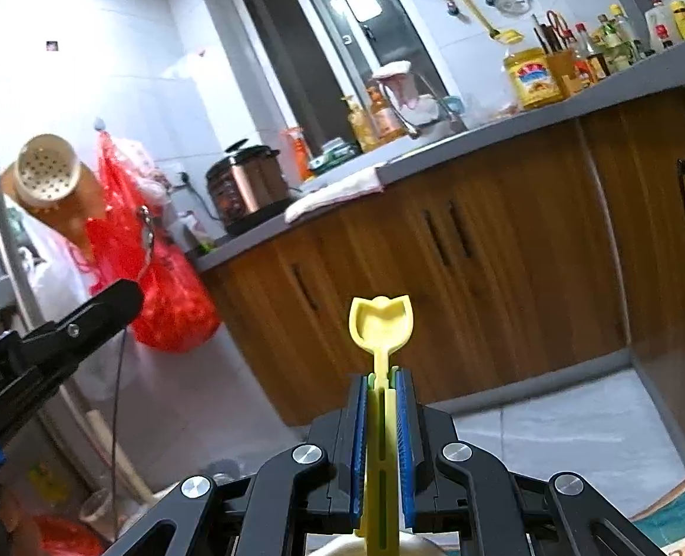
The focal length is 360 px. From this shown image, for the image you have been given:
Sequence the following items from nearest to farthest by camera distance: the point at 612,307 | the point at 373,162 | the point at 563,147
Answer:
the point at 563,147 → the point at 612,307 → the point at 373,162

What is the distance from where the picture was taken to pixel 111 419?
0.683 metres

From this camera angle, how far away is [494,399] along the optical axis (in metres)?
0.992

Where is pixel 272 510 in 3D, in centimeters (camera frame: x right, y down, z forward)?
(-1.5, 4.6, 6.1)

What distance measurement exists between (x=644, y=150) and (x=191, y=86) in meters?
1.678

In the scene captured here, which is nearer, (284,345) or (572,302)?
(572,302)

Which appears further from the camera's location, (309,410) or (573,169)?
(309,410)

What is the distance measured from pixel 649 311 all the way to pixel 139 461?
1.280 m

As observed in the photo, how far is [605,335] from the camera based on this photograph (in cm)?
81.1

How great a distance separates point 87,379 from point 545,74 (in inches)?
59.91

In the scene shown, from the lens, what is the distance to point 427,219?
2.876 feet

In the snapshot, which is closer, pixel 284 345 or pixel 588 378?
pixel 588 378

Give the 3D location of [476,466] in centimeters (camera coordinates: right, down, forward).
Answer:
(2.9, 4.2, 6.9)

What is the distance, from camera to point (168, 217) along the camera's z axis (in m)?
0.967

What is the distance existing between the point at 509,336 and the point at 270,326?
728mm

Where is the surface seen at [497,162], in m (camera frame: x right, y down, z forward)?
(0.361, -0.280, 0.773)

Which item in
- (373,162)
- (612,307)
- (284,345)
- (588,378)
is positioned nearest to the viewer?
(612,307)

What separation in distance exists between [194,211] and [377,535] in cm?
131.1

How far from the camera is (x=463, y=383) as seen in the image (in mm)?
1001

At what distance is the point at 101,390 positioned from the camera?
0.643m

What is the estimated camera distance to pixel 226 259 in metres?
1.100

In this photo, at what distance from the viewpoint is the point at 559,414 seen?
2.764ft

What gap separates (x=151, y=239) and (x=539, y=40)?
4.528ft
